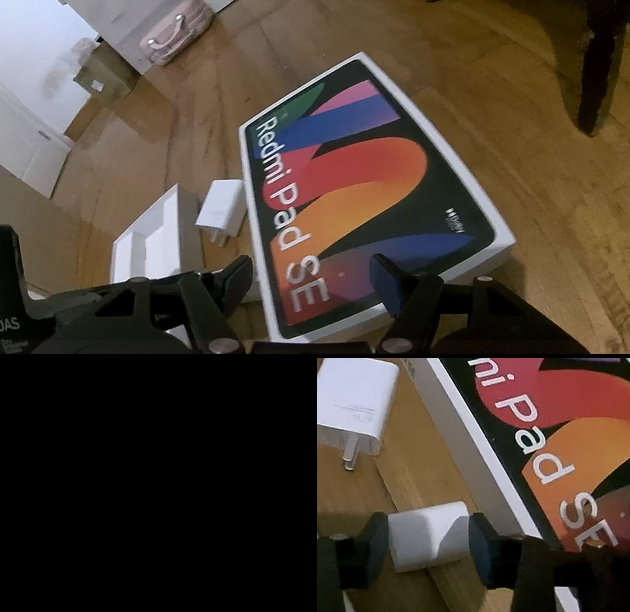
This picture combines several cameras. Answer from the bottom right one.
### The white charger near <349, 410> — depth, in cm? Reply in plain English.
That's 20.3 centimetres.

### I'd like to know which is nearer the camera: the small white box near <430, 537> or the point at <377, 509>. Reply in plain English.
The small white box near <430, 537>, by the look of it.

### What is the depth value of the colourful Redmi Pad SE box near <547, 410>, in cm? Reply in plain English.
It's roughly 22.0 centimetres from the lens.

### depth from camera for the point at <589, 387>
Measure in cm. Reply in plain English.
About 23.8 centimetres.

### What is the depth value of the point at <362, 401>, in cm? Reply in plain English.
Its depth is about 20.7 centimetres.

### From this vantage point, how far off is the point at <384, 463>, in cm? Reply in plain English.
It's roughly 22.3 centimetres from the lens.

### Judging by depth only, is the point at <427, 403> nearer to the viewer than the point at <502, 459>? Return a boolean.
false

